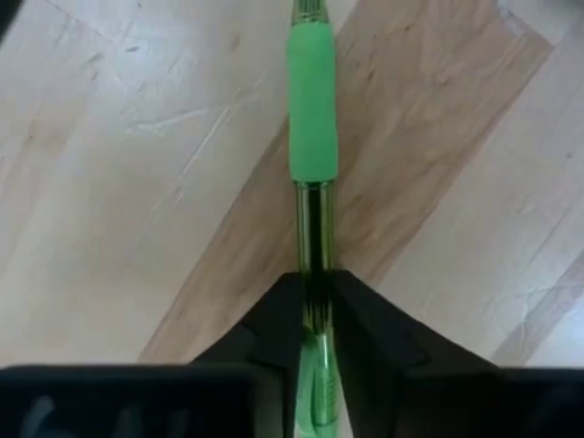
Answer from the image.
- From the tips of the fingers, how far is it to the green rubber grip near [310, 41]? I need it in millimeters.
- 64 millimeters
